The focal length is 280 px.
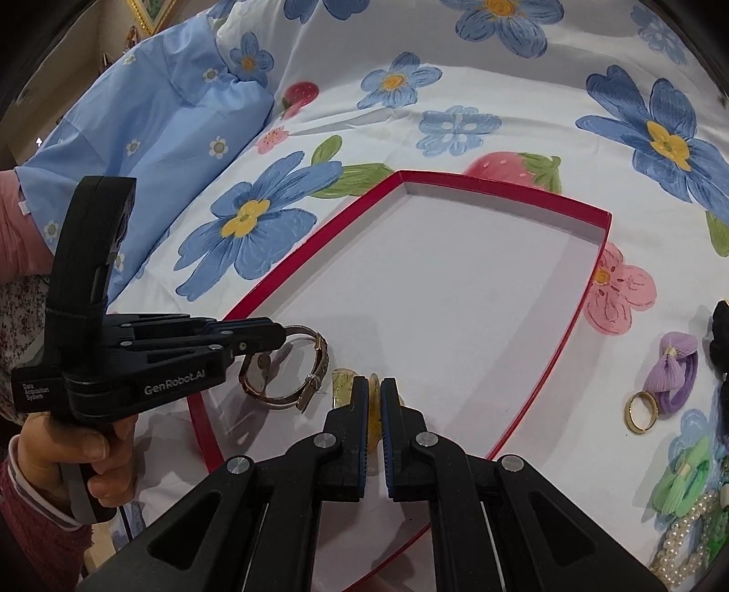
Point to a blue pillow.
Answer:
(151, 132)

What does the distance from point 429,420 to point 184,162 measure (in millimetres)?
633

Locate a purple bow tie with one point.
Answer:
[674,368]

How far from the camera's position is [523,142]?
0.232 metres

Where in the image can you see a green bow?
(678,482)

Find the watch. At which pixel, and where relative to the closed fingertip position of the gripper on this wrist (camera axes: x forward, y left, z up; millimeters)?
(319,364), offset (45, 33, 3)

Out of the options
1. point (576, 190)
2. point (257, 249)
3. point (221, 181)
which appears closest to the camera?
point (576, 190)

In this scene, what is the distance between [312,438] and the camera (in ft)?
0.258

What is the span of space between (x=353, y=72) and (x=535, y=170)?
1.316ft

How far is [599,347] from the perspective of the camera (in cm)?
12.1

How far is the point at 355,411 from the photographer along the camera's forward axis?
9.9 centimetres

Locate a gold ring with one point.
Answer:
[640,411]

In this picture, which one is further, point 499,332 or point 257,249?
point 257,249

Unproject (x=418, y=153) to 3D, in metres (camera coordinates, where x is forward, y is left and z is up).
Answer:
(0.309, -0.061, 0.200)

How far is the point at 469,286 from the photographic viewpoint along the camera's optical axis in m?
0.179

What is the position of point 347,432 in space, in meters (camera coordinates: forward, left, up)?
(0.087, 0.007, -0.040)

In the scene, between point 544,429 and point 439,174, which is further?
point 439,174

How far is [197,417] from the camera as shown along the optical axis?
0.551 ft

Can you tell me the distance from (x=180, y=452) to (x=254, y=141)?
23.97 inches

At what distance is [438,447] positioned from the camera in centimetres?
7.4

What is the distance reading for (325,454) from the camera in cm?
7.2

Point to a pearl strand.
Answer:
[681,537]

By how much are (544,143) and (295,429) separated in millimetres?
350
